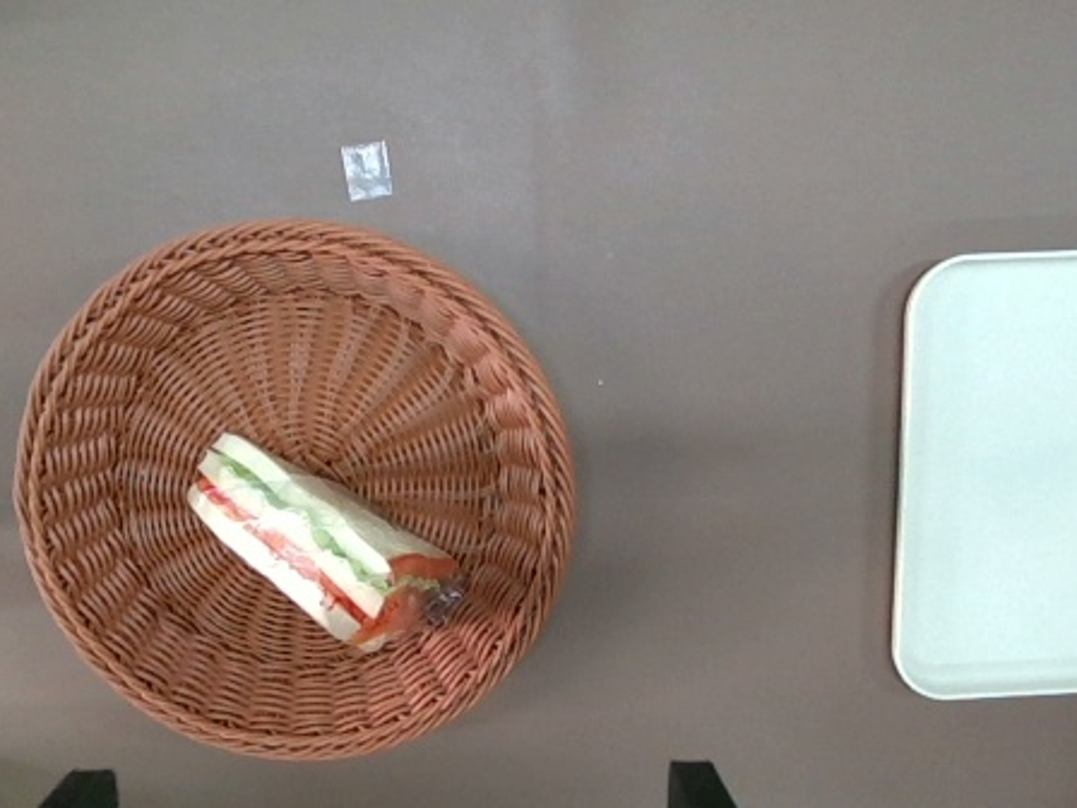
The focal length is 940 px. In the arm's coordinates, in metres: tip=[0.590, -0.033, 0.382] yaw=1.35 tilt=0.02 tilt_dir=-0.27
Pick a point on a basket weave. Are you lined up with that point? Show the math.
Basket weave: pixel (323, 340)
Where the gripper would land: (431, 408)
Error right in the picture ≈ -0.060 m
Error up in the picture ≈ 0.039 m
Picture right, in the arm's axes = (cos(yaw), sin(yaw)) = (cos(1.35), sin(1.35)) = (0.219, 0.976)
Picture up, in the arm's axes = (-sin(yaw), cos(yaw)) = (-0.976, 0.219)
Move = error right × picture right + error up × picture up = -0.060 × (0.219, 0.976) + 0.039 × (-0.976, 0.219) = (-0.051, -0.050) m
Target = tip + move = (0.590, -0.033) + (-0.051, -0.050) = (0.539, -0.083) m
Distance to move = √((-0.051)² + (-0.050)²) = 0.071 m
Lined up (within 0.02 m)? 0.071 ≥ 0.02, so no
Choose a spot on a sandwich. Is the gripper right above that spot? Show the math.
Sandwich: pixel (349, 568)
Where the gripper would land: (431, 408)
Error right in the picture ≈ -0.038 m
Error up in the picture ≈ -0.060 m
Picture right, in the arm's axes = (cos(yaw), sin(yaw)) = (cos(1.35), sin(1.35)) = (0.219, 0.976)
Picture up, in the arm's axes = (-sin(yaw), cos(yaw)) = (-0.976, 0.219)
Move = error right × picture right + error up × picture up = -0.038 × (0.219, 0.976) + (-0.060) × (-0.976, 0.219) = (0.050, -0.050) m
Target = tip + move = (0.590, -0.033) + (0.050, -0.050) = (0.640, -0.083) m
Distance to move = √(0.050² + (-0.050)²) = 0.071 m
Lined up (within 0.02 m)? 0.071 ≥ 0.02, so no
